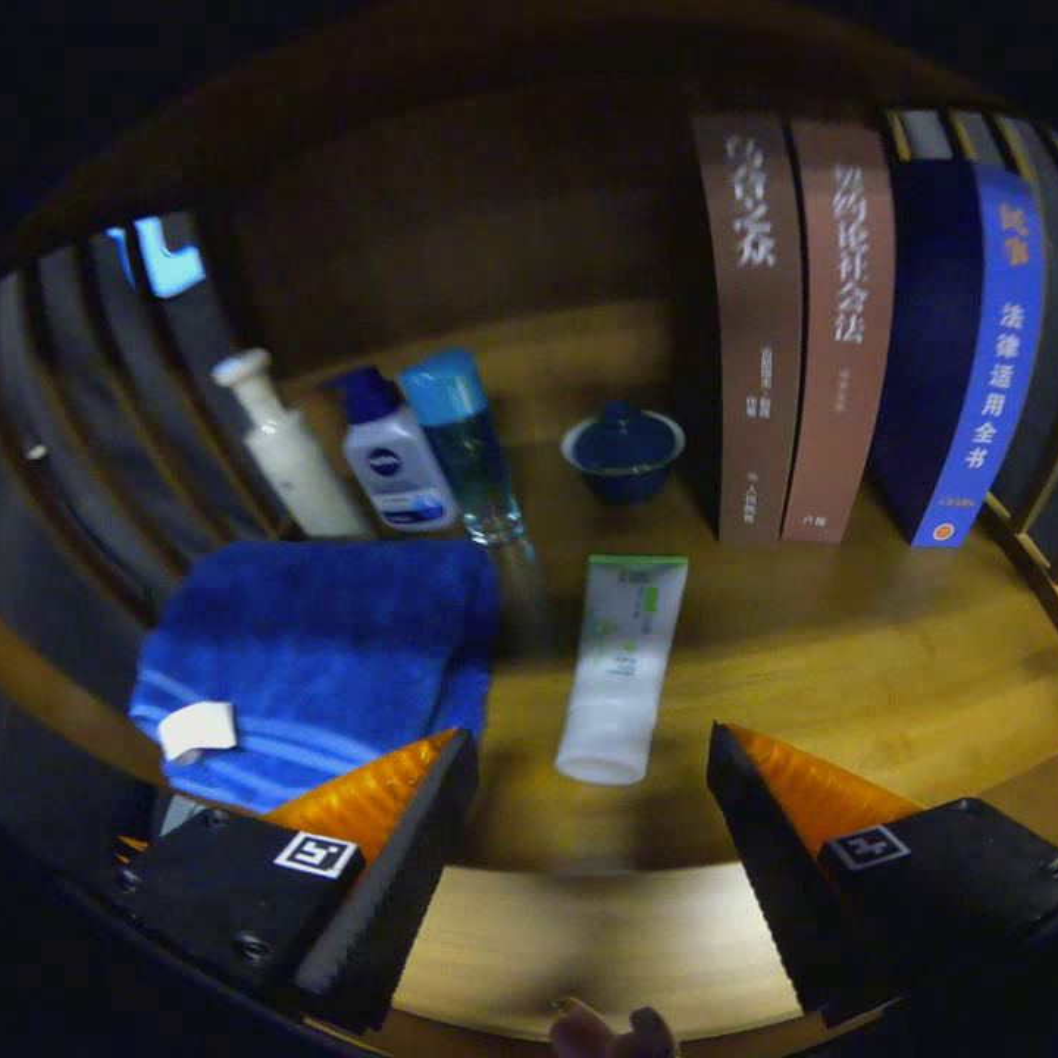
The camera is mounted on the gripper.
In this image, which is closer: the bottles or the white tube?
1) the bottles
2) the white tube
=> 2) the white tube
What depth would a depth sensor at the camera report for the wooden countertop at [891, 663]?
1) 201mm
2) 294mm
3) 137mm
4) 431mm
=> 1) 201mm
Check whether the width of the white tube is under 30mm.
1) No
2) Yes
=> 1) No
Checking: how far is the blue towel at [326, 663] from the white tube at [620, 669]?
1) 61mm
2) 132mm
3) 289mm
=> 2) 132mm
